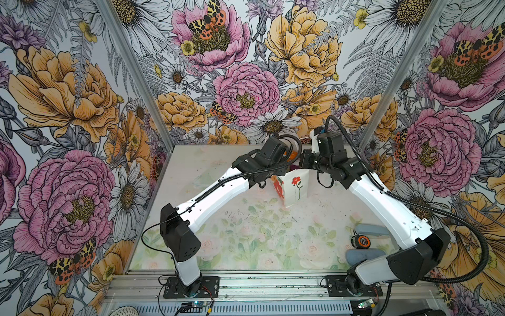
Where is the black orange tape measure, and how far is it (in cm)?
(361, 242), 83.4 cm
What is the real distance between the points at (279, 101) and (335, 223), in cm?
66.3
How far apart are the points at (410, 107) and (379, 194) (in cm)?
65.0
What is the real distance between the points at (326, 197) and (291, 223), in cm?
24.7
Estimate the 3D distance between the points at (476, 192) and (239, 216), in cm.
84.9
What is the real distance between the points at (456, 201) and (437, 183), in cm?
9.2
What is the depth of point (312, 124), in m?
1.158
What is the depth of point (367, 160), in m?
1.232
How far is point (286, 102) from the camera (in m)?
1.047
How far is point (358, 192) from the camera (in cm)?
51.5
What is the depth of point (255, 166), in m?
0.529
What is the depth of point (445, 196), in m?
0.726
